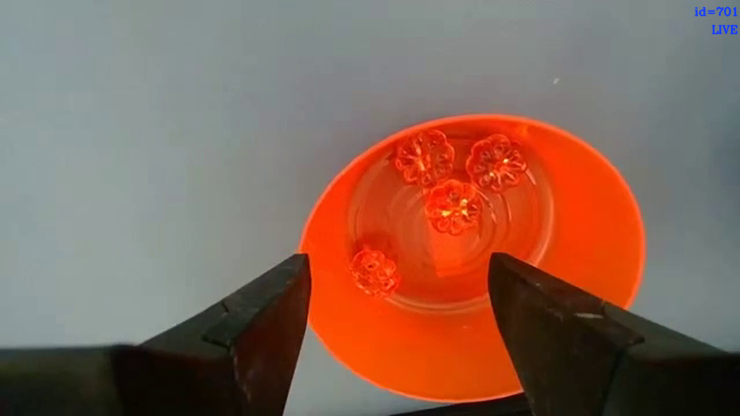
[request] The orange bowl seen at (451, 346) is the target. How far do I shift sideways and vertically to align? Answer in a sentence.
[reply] The move is 3 cm to the right and 7 cm down.
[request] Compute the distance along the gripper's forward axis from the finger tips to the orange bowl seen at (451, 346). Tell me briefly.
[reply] Estimated 4 cm.
